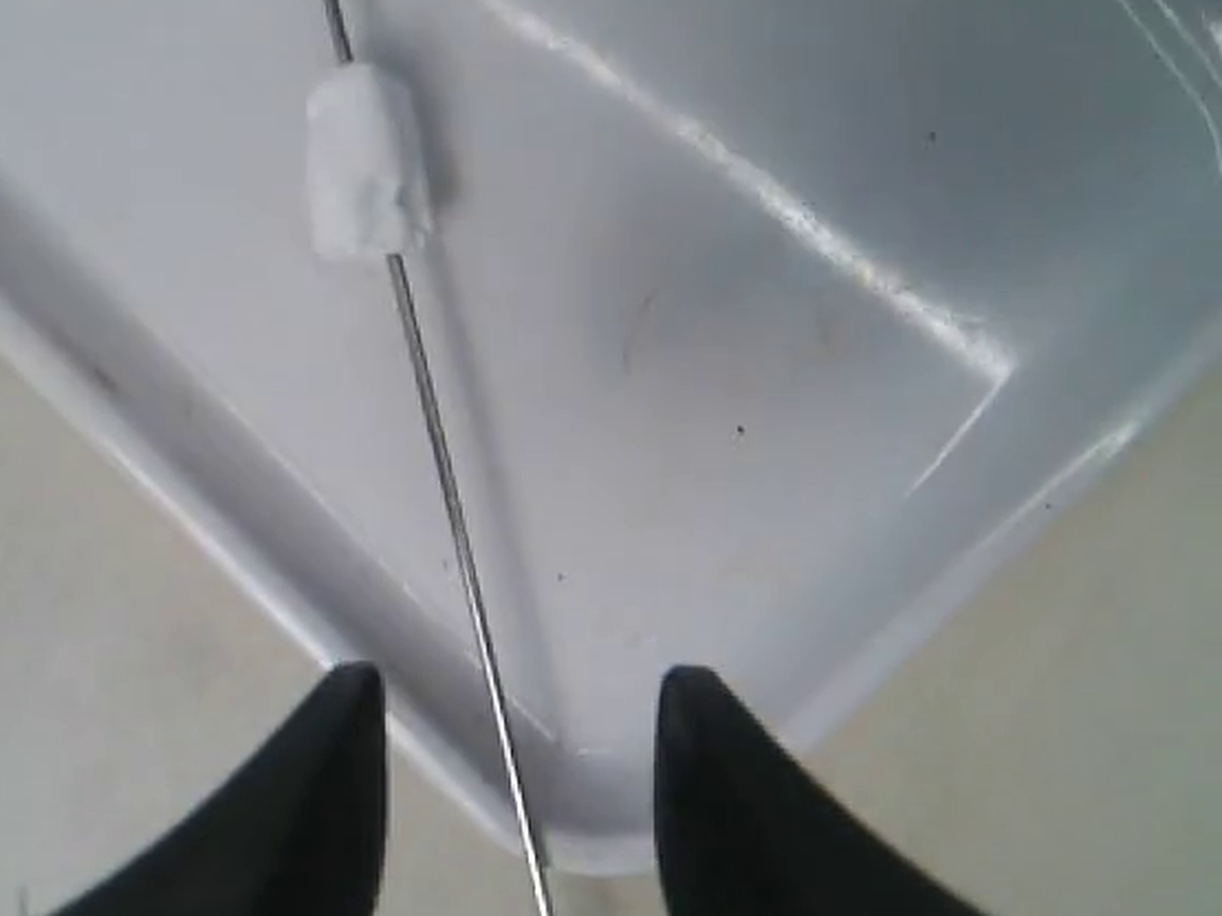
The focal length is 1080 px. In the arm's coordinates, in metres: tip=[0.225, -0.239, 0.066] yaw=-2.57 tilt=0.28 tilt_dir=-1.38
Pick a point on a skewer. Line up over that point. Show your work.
Skewer: pixel (454, 505)
Where the gripper would land: (481, 596)
Gap right in the image ≈ -0.005 m
Gap up in the image ≈ 0.016 m
Image right, in the arm's axes = (cos(yaw), sin(yaw)) = (cos(-2.57), sin(-2.57)) = (-0.841, -0.541)
Image up, in the arm's axes = (-sin(yaw), cos(yaw)) = (0.541, -0.841)
Move = gap right · image right + gap up · image up = -0.005 · (-0.841, -0.541) + 0.016 · (0.541, -0.841) = (0.013, -0.011) m
Target = tip + move = (0.225, -0.239) + (0.013, -0.011) = (0.238, -0.250) m
Distance to move = √(0.013² + (-0.011)²) = 0.017 m
Lined up before moving (within 0.02 m)? 0.017 < 0.02, so yes
